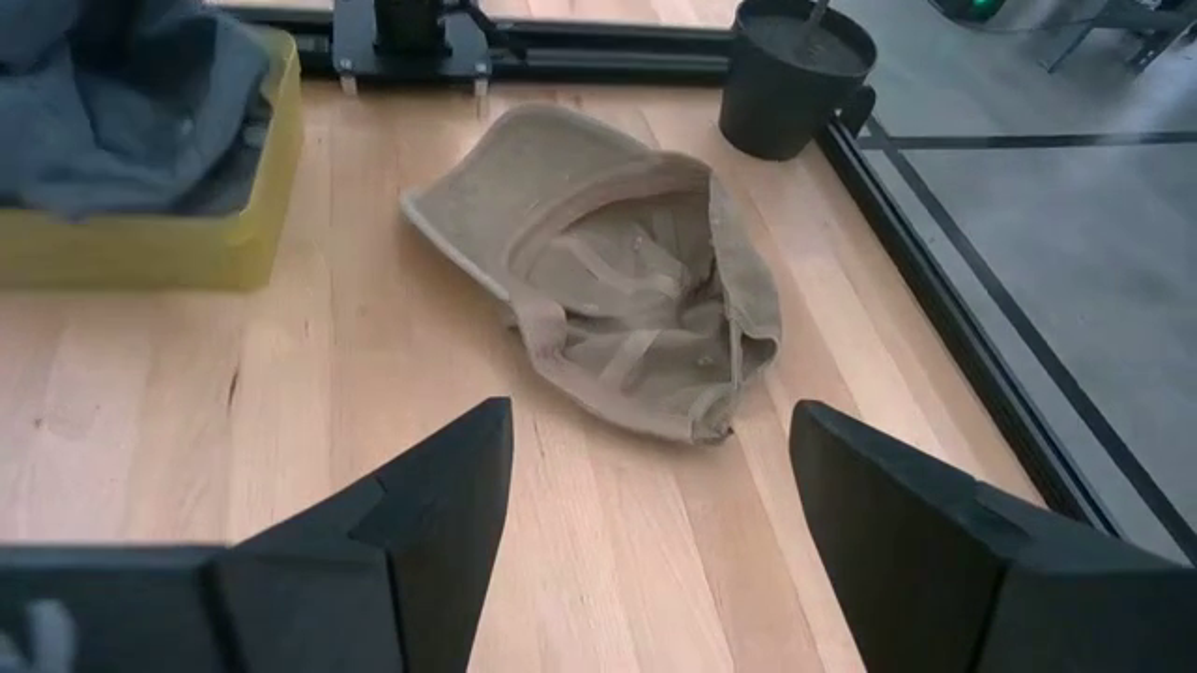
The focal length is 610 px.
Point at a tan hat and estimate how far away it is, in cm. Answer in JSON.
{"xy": [584, 221], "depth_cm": 44.4}
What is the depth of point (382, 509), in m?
0.07
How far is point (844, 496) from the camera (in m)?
0.09
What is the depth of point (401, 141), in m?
0.48
